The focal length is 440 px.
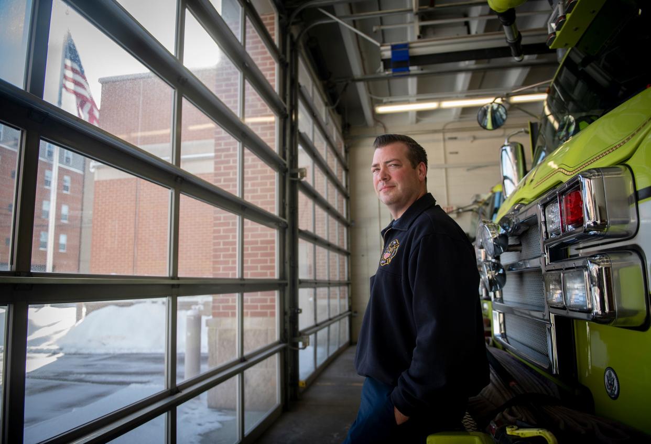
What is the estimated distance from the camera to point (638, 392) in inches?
61.9

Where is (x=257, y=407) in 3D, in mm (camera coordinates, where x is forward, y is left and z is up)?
(4594, 714, -1932)

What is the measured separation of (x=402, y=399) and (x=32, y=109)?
6.21 feet

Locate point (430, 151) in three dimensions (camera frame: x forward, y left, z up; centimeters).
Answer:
(1166, -277, 188)

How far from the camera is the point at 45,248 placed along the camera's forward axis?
198 cm

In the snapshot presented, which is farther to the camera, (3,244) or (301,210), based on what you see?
(301,210)

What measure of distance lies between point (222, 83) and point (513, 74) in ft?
24.2

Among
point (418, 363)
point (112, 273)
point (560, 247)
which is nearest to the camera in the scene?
point (418, 363)

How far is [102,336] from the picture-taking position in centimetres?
231

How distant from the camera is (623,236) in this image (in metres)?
1.54

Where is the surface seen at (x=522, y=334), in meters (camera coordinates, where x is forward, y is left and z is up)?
(2.86, -1.28, -0.73)

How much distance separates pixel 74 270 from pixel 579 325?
2413 millimetres

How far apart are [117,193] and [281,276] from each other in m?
3.08

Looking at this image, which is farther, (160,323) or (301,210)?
(301,210)

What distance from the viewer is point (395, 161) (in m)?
2.09

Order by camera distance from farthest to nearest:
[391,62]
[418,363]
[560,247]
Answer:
[391,62]
[560,247]
[418,363]

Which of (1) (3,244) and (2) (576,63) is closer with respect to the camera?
(1) (3,244)

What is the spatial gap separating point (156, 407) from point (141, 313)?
56cm

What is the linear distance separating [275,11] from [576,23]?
441 centimetres

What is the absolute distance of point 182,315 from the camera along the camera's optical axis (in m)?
3.12

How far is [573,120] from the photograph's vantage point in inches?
106

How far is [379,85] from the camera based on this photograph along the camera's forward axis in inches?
395

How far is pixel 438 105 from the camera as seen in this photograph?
8.97 metres
